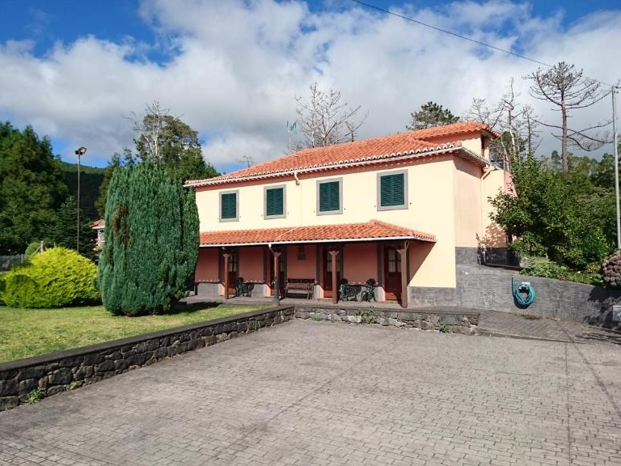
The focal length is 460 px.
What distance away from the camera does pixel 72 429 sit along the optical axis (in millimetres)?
5082

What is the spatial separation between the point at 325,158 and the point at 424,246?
19.6 ft

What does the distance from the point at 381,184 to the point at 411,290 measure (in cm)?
396

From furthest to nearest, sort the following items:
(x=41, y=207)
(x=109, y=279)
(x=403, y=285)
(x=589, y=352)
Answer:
(x=41, y=207), (x=403, y=285), (x=109, y=279), (x=589, y=352)

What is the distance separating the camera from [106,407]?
5.91 metres

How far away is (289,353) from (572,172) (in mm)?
25186

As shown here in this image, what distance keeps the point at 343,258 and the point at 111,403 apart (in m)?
12.4

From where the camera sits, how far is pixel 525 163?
17.9 m

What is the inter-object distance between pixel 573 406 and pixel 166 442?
5.20 m

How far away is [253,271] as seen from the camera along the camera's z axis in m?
19.7

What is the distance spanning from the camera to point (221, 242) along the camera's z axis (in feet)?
59.5

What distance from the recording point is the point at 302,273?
18.6 metres

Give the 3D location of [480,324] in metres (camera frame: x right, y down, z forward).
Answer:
(4.52, 2.45, 12.71)

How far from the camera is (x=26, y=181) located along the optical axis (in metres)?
37.1

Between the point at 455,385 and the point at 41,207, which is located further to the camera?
the point at 41,207

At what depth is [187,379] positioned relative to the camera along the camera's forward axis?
7367 millimetres

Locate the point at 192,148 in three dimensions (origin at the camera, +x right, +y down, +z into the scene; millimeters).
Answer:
(-10352, -7372, 39652)

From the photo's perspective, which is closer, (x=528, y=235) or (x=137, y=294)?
(x=137, y=294)

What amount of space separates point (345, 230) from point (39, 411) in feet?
38.7

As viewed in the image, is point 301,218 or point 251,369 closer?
point 251,369

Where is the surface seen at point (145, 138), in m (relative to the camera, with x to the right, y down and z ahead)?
(-13.73, -7.82, 37.43)

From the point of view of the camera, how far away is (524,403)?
646 centimetres

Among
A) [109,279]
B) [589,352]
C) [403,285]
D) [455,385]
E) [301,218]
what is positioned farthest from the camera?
[301,218]
